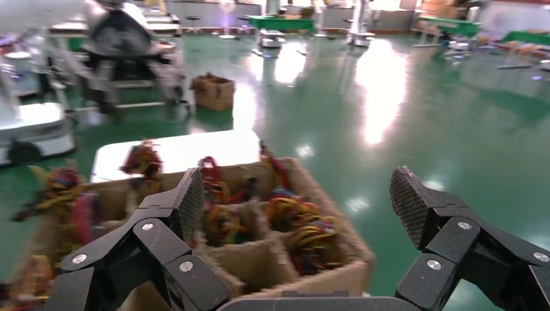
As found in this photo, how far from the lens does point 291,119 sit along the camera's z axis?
3.043 m

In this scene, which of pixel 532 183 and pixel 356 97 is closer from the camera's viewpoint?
pixel 532 183

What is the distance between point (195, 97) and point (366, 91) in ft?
7.490

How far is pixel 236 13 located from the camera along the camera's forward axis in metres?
6.263

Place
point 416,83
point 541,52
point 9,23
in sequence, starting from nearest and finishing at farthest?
point 9,23
point 416,83
point 541,52

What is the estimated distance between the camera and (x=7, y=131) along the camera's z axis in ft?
6.388

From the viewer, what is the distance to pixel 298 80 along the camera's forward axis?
4.153 metres

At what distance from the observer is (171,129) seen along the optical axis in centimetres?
266.0

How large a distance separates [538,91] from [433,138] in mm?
3154

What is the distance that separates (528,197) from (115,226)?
9.175ft

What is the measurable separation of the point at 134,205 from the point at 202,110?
2.722 m

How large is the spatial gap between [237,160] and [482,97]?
14.712 ft

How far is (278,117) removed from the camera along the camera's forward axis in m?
3.061

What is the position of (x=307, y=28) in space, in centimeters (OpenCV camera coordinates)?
(59.4, -230.9, 535.1)

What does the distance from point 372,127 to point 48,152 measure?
2.834 m

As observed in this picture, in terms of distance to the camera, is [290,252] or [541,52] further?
[541,52]

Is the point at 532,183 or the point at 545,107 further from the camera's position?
the point at 545,107

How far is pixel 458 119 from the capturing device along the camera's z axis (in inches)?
132.50

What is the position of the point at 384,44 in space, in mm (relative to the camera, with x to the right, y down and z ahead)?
(2573, -2595, 6855)

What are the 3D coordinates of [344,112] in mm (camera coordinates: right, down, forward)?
(784, -483, 3304)

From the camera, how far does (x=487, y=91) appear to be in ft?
14.375

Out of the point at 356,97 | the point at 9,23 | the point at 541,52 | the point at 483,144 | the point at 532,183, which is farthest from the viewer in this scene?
the point at 541,52

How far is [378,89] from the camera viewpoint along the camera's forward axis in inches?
160.00
